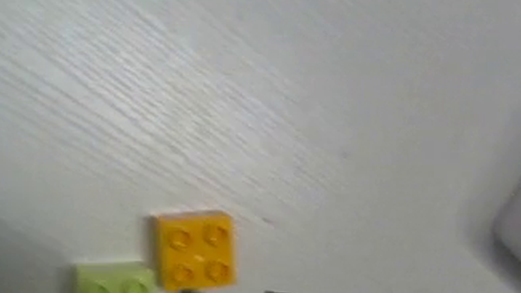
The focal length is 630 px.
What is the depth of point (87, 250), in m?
0.274
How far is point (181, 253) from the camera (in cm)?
26.9
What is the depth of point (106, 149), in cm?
27.0
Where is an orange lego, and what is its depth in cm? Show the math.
Pixel: (194, 240)
Opposite edges: (157, 254), (233, 248)
Apparent size = sqrt((233 - 157)**2 + (254 - 248)**2) = 76 px
True size ~ 3.3 cm
Distance = focal length * true size / apparent size = 630 * 3.3 / 76 = 27.4 cm
